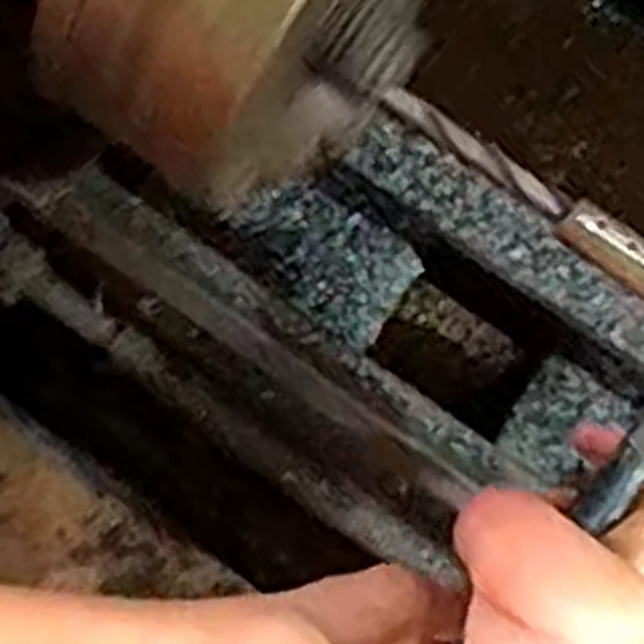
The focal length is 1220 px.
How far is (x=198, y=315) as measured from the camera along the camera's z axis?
506 mm

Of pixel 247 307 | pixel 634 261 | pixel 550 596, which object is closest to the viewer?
pixel 550 596

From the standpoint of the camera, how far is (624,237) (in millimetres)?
385

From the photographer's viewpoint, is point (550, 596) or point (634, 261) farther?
point (634, 261)

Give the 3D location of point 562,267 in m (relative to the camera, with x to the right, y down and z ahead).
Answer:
(0.100, -0.023, 0.518)

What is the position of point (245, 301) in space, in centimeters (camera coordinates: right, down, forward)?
(-3.2, -0.8, 50.5)

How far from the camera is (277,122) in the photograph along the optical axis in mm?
374

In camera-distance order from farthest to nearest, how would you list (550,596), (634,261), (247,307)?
1. (247,307)
2. (634,261)
3. (550,596)

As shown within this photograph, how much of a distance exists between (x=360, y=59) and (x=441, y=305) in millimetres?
342

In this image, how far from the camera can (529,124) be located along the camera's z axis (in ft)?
2.473

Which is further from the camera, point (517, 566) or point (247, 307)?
point (247, 307)

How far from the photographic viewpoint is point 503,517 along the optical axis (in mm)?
342

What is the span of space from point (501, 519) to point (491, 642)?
0.107 feet

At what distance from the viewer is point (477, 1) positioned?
0.760 metres

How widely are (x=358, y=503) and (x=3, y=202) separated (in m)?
0.198

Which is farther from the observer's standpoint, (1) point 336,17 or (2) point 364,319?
(2) point 364,319

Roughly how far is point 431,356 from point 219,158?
343mm

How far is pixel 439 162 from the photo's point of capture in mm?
522

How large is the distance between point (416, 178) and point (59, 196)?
151 mm

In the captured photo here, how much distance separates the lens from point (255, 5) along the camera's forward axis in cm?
33.8

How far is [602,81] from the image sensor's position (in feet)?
2.501

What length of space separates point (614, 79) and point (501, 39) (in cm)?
7.4

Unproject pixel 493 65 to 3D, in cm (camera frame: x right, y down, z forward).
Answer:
(10.6, -15.8, 75.5)
